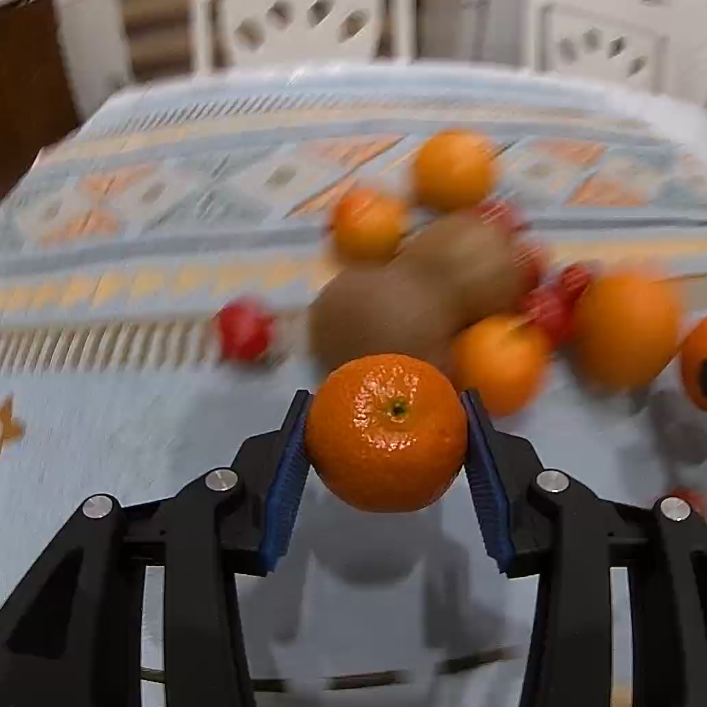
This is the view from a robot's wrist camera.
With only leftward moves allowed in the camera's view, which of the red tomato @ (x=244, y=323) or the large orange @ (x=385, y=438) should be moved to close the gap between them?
the large orange
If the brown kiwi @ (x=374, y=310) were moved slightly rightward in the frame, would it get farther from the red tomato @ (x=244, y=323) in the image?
yes
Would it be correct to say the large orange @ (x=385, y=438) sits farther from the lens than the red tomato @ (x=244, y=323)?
no
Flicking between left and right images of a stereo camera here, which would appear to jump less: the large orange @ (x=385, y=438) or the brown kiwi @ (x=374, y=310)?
the brown kiwi
